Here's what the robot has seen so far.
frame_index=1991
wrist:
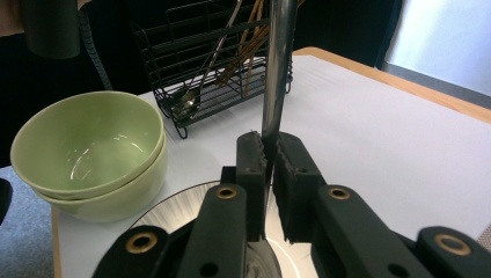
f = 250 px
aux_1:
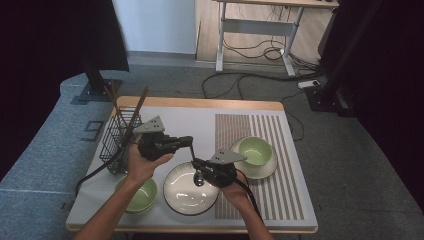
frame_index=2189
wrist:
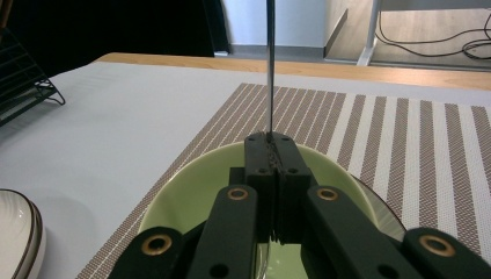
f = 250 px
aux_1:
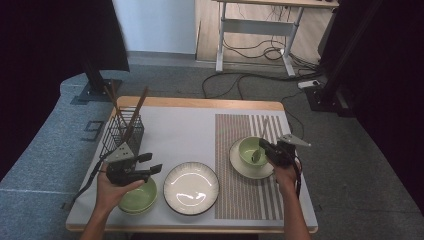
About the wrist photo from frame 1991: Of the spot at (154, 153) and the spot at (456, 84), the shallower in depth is the spot at (154, 153).
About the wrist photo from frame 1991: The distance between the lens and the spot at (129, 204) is 22.2 cm.
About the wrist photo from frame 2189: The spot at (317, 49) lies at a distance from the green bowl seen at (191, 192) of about 174.4 cm.
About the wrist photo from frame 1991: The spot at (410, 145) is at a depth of 31.2 cm.
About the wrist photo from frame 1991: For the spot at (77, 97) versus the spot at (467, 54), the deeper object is the spot at (467, 54).
